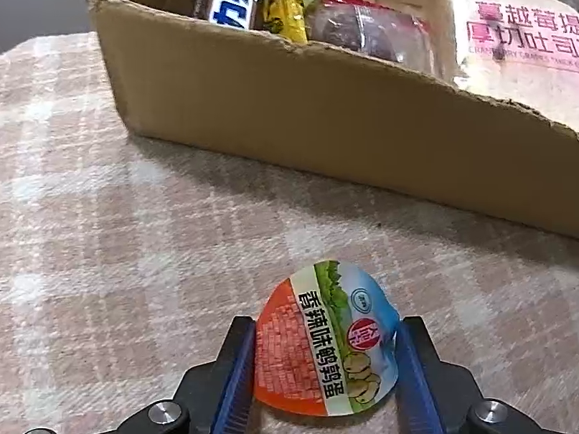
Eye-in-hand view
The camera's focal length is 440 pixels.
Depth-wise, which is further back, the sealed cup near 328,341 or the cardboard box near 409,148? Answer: The more distant is the cardboard box.
